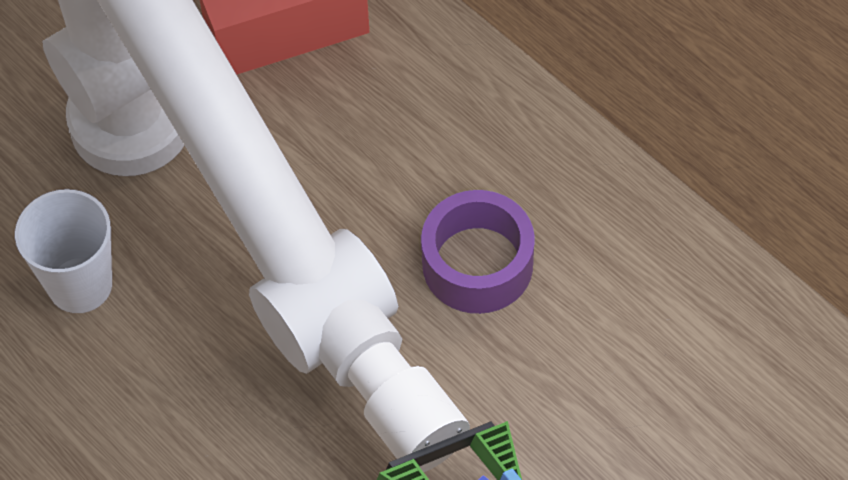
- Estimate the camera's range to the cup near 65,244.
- 2.00 m.
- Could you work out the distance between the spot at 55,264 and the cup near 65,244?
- 0.02 m.
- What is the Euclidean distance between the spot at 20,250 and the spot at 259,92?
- 0.31 m.
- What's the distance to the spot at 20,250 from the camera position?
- 1.92 m.
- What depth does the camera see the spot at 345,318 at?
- 1.85 m.
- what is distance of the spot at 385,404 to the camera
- 1.81 m.
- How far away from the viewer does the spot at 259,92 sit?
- 2.11 m.
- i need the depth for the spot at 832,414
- 1.94 m.
